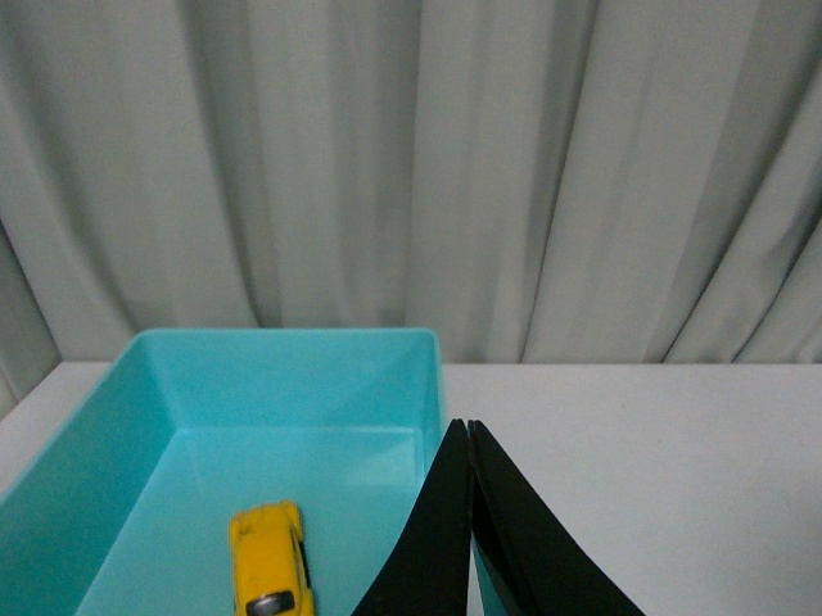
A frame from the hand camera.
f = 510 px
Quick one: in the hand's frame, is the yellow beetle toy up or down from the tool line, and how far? down: 21.2 cm
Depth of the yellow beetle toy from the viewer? 29.7 cm
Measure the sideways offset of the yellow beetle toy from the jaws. left: 9.0 cm
